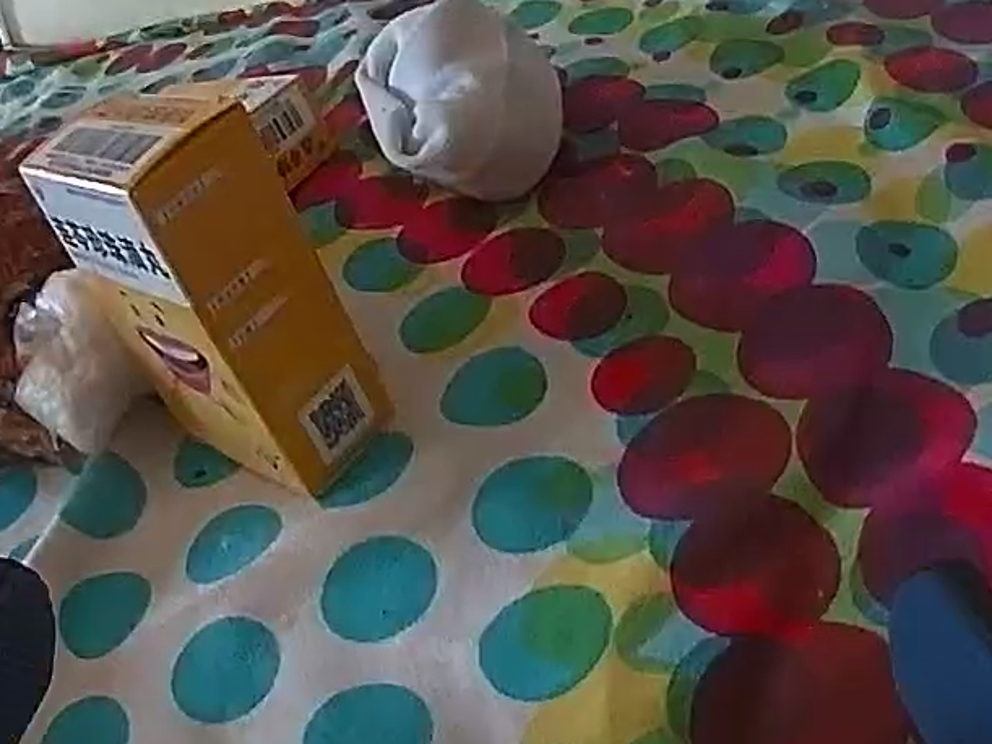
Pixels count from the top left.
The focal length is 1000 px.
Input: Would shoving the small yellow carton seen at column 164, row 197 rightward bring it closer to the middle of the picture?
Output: Yes.
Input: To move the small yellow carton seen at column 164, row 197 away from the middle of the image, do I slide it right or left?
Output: Left.
